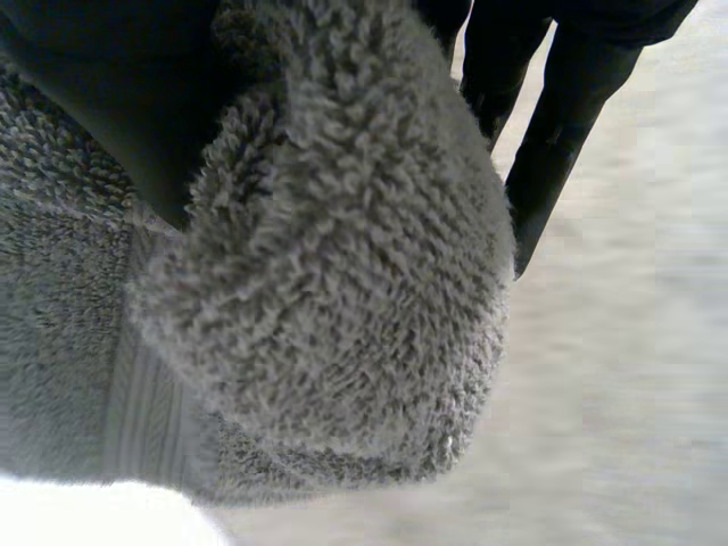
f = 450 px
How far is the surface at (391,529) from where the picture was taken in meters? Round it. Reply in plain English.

Looking through the camera, the surface at (391,529) is about 0.51 m away.

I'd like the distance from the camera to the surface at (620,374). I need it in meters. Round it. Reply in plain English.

The estimated depth of the surface at (620,374) from the camera is 0.53 m.

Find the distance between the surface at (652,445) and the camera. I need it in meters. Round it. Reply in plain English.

The surface at (652,445) lies at roughly 0.51 m from the camera.

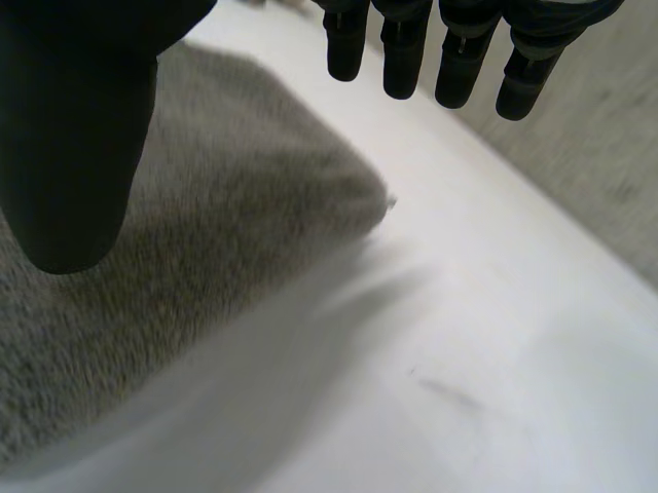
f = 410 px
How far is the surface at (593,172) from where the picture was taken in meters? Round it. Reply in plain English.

Looking through the camera, the surface at (593,172) is about 0.58 m away.

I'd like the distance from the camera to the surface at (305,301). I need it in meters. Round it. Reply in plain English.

The estimated depth of the surface at (305,301) from the camera is 0.22 m.

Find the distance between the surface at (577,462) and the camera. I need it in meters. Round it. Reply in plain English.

The surface at (577,462) lies at roughly 0.23 m from the camera.

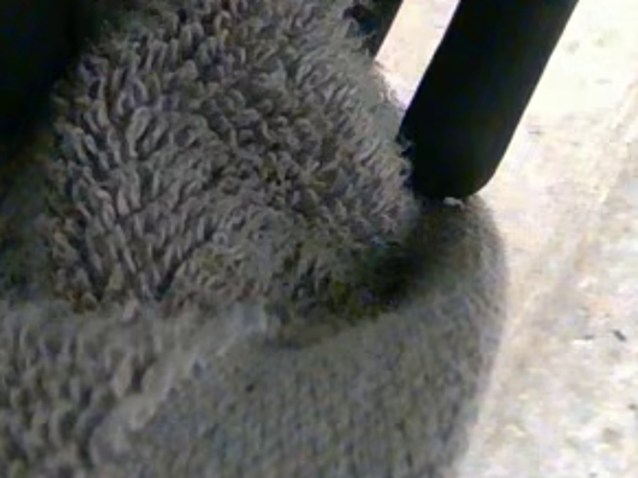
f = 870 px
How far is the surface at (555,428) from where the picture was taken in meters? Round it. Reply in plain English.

Looking through the camera, the surface at (555,428) is about 0.76 m away.

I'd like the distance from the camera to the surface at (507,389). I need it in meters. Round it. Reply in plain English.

The estimated depth of the surface at (507,389) from the camera is 0.78 m.

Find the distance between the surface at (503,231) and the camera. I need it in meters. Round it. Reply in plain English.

The surface at (503,231) lies at roughly 0.81 m from the camera.

